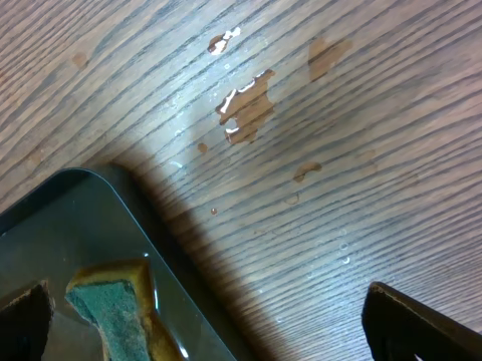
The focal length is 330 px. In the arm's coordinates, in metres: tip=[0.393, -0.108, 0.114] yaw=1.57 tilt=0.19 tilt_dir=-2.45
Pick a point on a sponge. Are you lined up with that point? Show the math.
Sponge: pixel (113, 307)
Spot straight below the gripper: (229, 182)
Offset right in the picture ≈ -0.073 m
Offset up in the picture ≈ -0.081 m
Picture right, in the arm's axes = (cos(yaw), sin(yaw)) = (cos(1.57), sin(1.57)) = (0.001, 1.000)
Picture up, in the arm's axes = (-sin(yaw), cos(yaw)) = (-1.000, 0.001)
Move = offset right × picture right + offset up × picture up = -0.073 × (0.001, 1.000) + (-0.081) × (-1.000, 0.001) = (0.081, -0.073) m
Target = tip + move = (0.393, -0.108) + (0.081, -0.073) = (0.474, -0.181) m
Distance to move = √(0.081² + (-0.073)²) = 0.109 m
Lined up (within 0.02 m)? 0.109 ≥ 0.02, so no
